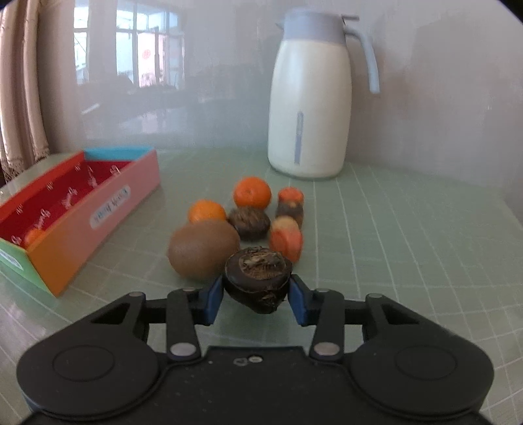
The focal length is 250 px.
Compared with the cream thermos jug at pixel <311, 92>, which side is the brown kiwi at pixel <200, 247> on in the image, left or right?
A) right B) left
B) left

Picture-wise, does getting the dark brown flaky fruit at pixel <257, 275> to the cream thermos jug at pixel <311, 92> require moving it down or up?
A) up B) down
A) up

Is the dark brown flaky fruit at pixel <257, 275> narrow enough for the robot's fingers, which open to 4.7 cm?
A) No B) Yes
B) Yes

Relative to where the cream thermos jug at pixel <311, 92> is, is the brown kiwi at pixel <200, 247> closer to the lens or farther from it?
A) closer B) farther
A) closer

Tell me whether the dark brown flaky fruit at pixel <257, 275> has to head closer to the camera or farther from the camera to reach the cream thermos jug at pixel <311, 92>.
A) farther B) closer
A) farther

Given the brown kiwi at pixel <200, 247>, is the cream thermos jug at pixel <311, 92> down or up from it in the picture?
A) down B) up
B) up

